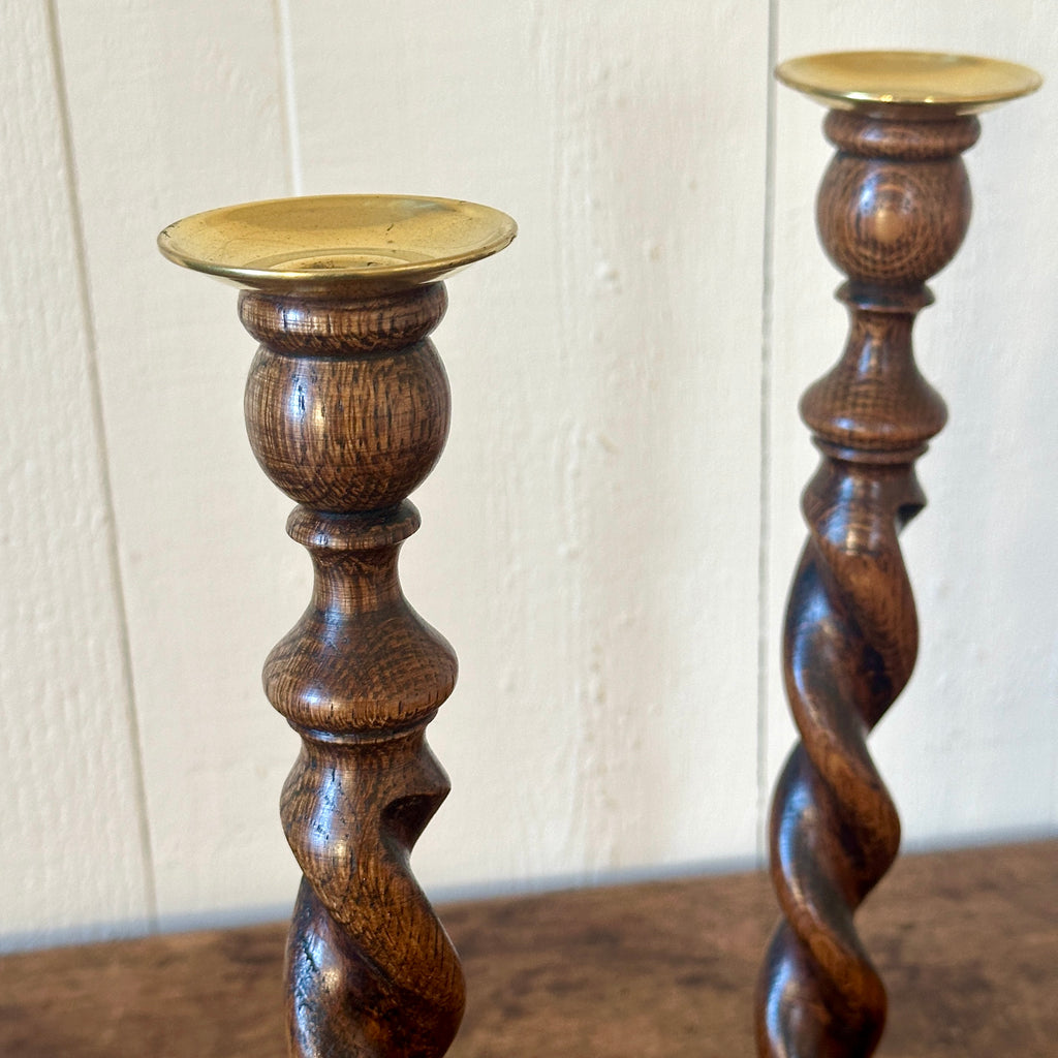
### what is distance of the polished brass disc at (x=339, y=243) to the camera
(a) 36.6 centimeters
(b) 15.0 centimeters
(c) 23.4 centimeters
a

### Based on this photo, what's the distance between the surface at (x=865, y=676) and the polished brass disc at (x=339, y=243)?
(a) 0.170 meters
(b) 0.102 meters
a

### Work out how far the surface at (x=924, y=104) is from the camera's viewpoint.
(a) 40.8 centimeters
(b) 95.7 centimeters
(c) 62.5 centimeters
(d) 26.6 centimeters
a

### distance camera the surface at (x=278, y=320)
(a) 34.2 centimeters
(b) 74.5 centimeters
a

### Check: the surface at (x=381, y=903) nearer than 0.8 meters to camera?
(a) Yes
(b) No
a

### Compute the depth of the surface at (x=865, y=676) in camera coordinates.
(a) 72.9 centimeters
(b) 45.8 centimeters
b

